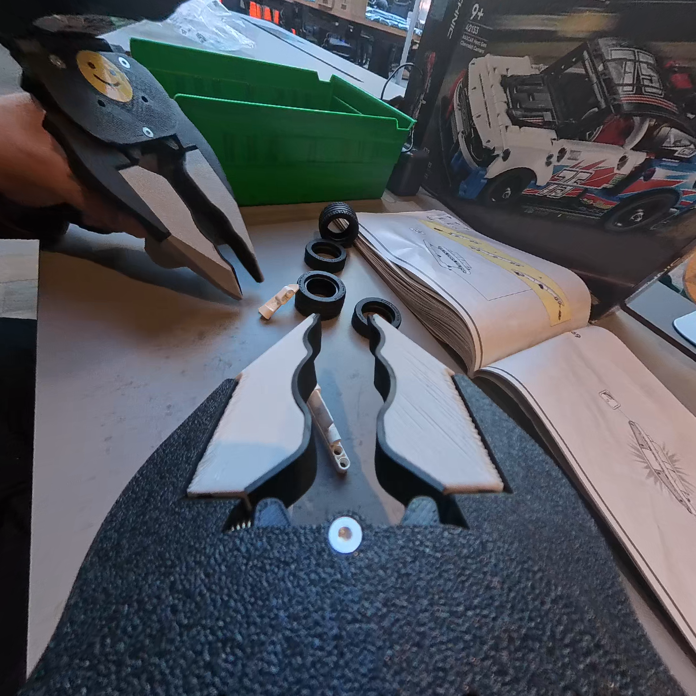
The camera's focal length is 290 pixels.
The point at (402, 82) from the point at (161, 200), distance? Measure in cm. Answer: 329.8 centimetres.
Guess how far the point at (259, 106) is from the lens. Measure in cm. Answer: 27.4 centimetres.
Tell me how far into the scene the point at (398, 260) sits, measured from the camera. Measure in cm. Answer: 29.9 centimetres.
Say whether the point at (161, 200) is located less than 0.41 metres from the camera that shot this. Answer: Yep.
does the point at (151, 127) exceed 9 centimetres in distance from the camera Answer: Yep.
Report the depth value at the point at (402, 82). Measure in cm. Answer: 254.8 centimetres.
